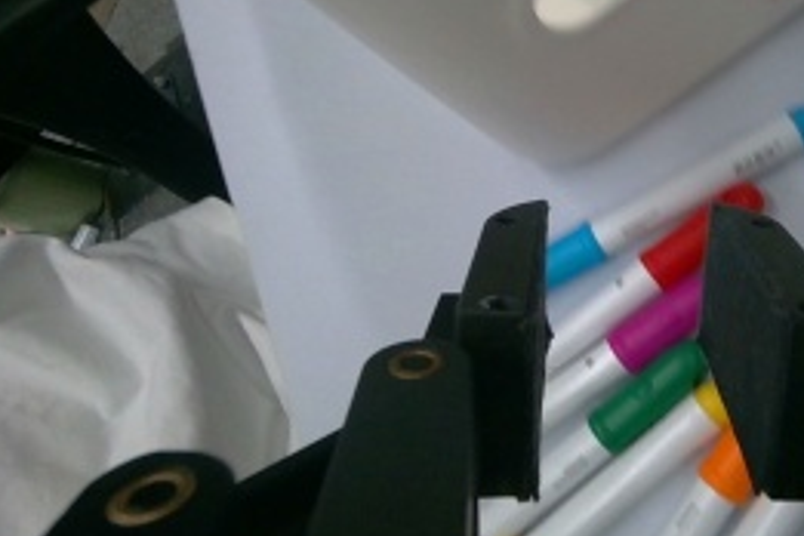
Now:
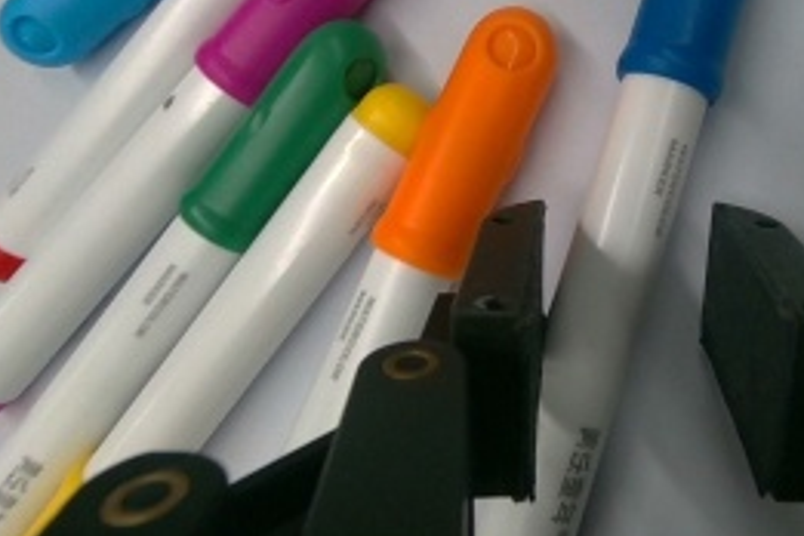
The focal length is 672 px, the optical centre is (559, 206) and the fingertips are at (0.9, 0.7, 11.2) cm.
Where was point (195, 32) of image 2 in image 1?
[605, 320]
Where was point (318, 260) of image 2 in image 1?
[659, 472]
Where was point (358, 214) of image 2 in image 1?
[688, 453]
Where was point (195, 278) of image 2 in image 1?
[589, 464]
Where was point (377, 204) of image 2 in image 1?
[700, 450]
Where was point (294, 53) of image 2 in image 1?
[665, 353]
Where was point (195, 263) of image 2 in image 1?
[591, 455]
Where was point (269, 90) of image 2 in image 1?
[649, 370]
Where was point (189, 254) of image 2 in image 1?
[589, 449]
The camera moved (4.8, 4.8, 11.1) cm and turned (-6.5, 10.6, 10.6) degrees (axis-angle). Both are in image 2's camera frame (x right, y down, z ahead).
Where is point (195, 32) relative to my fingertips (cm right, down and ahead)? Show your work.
In image 1: (605, 320)
Lens distortion: small
Without the rotation = (605, 320) rotated by (6.5, -10.6, -10.6) degrees = (494, 244)
Shift in x = 494 − 195 = 299 px
Pixels from centre = 494 − 559 = -65 px
Depth = (focal length × move right − pixels from centre × move ahead) ÷ shift = (672 × 4.8 − (-65) × 11.1) ÷ 299 = (3225.6 − (-721.5)) ÷ 299 = 3947.1 ÷ 299 = 13.2 cm
Right of the camera = (x − centre x) × depth ÷ focal length = (195 − 559) × 13.2 ÷ 672 = -7.2 cm
Down from the camera = (y − centre y) × depth ÷ focal length = (32 − 206) × 13.2 ÷ 672 = -3.4 cm
From the fingertips = (right, down, depth) − fingertips = (-7.2, -3.4, 13.2) − (0.9, 0.7, 11.2) = (-8.1, -4.1, 2.0) cm
Between the fingers? no
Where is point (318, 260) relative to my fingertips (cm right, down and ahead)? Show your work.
In image 1: (659, 472)
Lens distortion: small
Without the rotation = (659, 472) rotated by (6.5, -10.6, -10.6) degrees = (571, 374)
Shift in x = 571 − 318 = 253 px
Pixels from centre = 571 − 559 = 12 px
Depth = (focal length × move right − pixels from centre × move ahead) ÷ shift = (672 × 4.8 − 12 × 11.1) ÷ 253 = (3225.6 − 133.2) ÷ 253 = 3092.4 ÷ 253 = 12.2 cm
Right of the camera = (x − centre x) × depth ÷ focal length = (318 − 559) × 12.2 ÷ 672 = -4.4 cm
Down from the camera = (y − centre y) × depth ÷ focal length = (260 − 206) × 12.2 ÷ 672 = 1.0 cm
From the fingertips = (right, down, depth) − fingertips = (-4.4, 1.0, 12.2) − (0.9, 0.7, 11.2) = (-5.3, 0.3, 1.0) cm
Between the fingers? no
